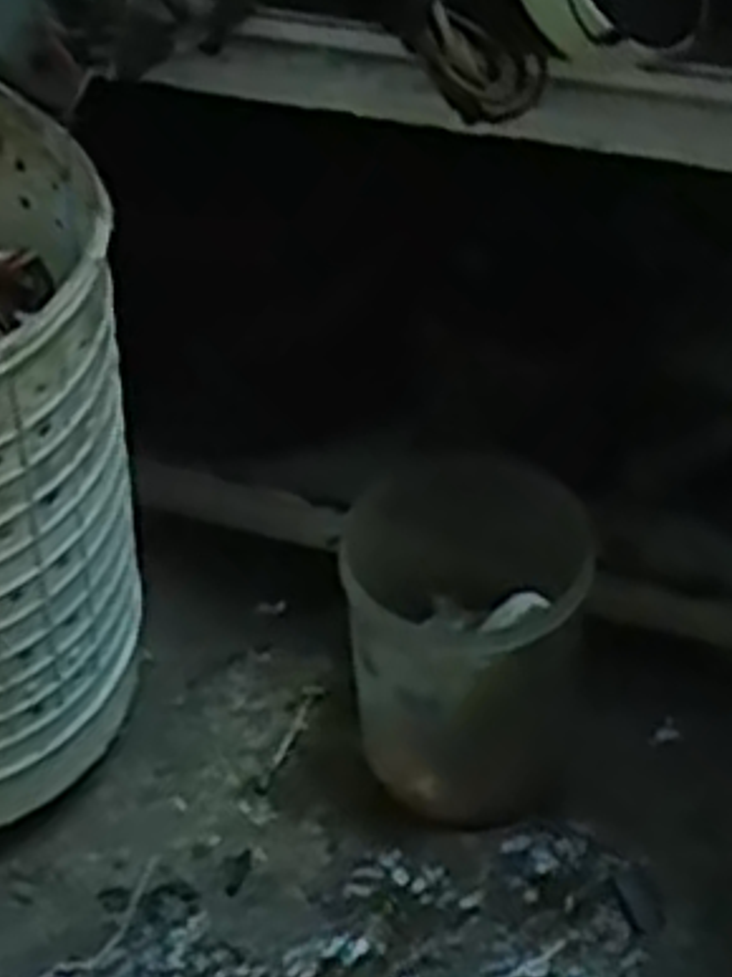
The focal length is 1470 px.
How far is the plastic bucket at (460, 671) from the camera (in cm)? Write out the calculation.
Endpoints: (465, 455), (465, 825)
Physical size: about 21.8 cm
Size in pixels = 825 - 455 = 370 px
Distance = focal length * physical size / size in pixels = 1470 * 21.8 / 370 = 86.6 cm
